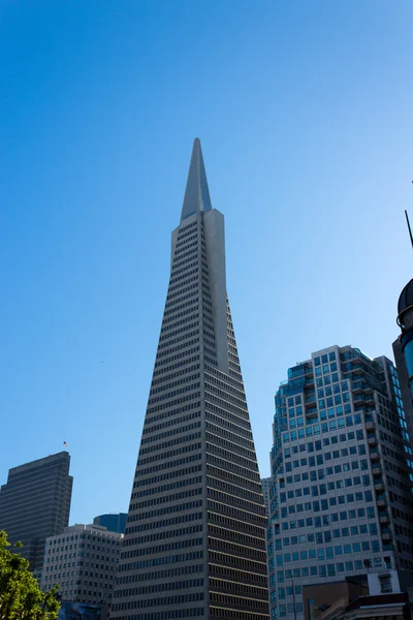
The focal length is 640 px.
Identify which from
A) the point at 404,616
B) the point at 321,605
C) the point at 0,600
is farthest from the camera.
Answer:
the point at 321,605

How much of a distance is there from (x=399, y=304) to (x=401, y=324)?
2379 millimetres

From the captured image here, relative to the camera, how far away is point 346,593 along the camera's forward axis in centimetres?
6881

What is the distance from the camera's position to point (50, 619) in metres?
59.6

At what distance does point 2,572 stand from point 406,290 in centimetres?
4253

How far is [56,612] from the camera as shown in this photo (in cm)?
6031

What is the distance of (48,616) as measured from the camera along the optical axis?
59.1 m

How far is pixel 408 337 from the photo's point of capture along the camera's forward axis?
53438 millimetres

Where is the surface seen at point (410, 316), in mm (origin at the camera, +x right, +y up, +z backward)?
(17256, -568, -53812)

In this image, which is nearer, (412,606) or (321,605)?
(412,606)

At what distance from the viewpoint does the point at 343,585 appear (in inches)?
2781

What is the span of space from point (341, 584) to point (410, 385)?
102 feet

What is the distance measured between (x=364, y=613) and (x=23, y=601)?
29.1 meters

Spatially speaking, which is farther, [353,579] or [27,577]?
[353,579]

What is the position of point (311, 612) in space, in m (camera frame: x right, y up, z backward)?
(12.84, -37.01, -77.94)

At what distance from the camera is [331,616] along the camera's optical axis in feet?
198

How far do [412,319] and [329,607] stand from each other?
3574 centimetres

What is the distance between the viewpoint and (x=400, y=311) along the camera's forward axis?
55344 millimetres

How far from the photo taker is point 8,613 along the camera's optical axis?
54.1 m

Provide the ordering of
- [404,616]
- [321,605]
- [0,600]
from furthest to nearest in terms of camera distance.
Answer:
1. [321,605]
2. [0,600]
3. [404,616]

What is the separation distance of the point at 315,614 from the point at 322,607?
3.97 meters

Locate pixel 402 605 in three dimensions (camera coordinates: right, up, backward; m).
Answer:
(13.69, -20.63, -44.50)
